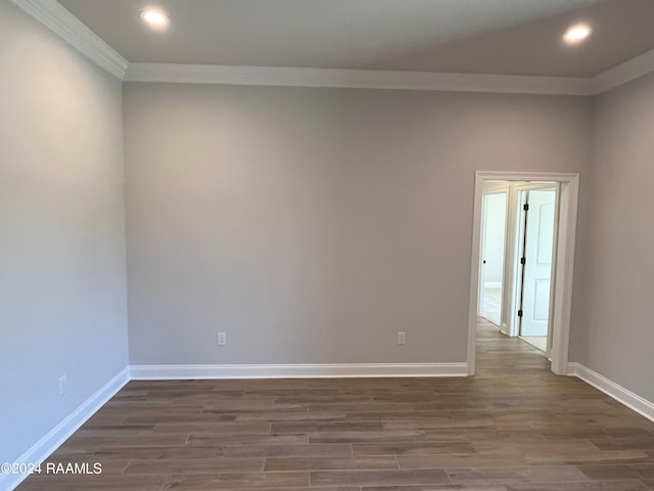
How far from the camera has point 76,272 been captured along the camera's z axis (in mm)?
2832

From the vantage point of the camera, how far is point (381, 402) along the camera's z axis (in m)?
3.32

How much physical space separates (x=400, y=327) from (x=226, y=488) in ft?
6.95

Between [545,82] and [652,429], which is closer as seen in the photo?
[652,429]

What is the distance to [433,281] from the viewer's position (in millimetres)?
3811

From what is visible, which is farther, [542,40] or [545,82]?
[545,82]

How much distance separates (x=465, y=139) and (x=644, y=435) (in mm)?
2707

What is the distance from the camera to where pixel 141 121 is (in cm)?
354

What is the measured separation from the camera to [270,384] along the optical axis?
3.66 metres

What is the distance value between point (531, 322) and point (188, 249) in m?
4.47

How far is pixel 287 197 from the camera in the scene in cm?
368

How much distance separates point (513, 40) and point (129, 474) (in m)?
3.85

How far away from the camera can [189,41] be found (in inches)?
117

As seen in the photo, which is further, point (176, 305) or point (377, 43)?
point (176, 305)

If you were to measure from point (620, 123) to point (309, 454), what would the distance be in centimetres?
373

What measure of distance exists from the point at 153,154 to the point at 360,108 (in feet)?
6.30

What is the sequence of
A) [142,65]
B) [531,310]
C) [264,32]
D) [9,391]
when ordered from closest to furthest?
[9,391], [264,32], [142,65], [531,310]

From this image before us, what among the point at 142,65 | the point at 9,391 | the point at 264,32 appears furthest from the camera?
the point at 142,65

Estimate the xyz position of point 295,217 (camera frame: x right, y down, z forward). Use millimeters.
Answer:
(-291, -262, 3695)

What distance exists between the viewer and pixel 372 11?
8.15 ft

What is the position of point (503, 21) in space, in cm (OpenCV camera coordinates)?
(116, -147, 260)

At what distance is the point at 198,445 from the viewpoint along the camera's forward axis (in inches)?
105

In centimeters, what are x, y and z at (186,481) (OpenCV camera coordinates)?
(-82, 137, 230)
